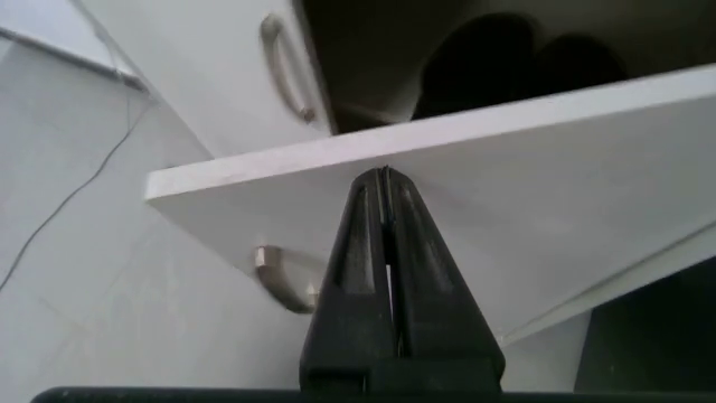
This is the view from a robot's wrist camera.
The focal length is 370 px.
- depth reading for the point at x=28, y=294 (cm): 113.9
- which farther the point at x=43, y=241 vs the point at x=228, y=321: point at x=43, y=241
- depth at the point at x=191, y=297 (cm): 103.7
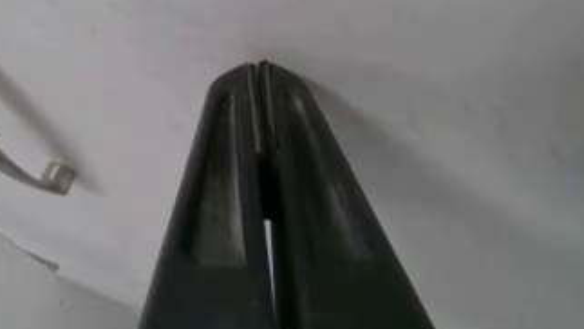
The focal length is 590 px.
- depth reading for the point at x=510, y=136 (cm): 13.0
- which farther the point at x=541, y=268 vs the point at x=239, y=51: point at x=541, y=268
- depth at the point at x=109, y=145 (cm): 20.9
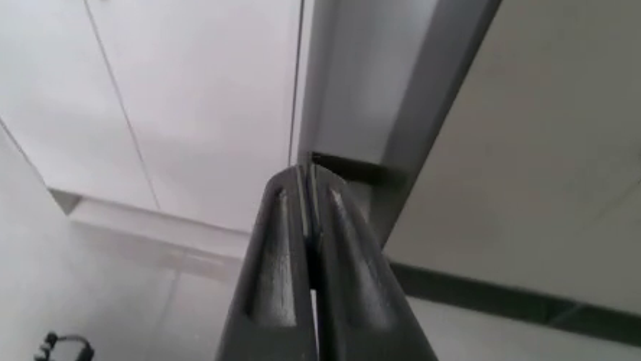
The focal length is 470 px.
- depth reading for the point at x=570, y=175 (cm): 81.7
- which farther the point at x=188, y=237 vs the point at x=474, y=83: point at x=188, y=237
- depth at the point at x=533, y=176 (cm): 83.5
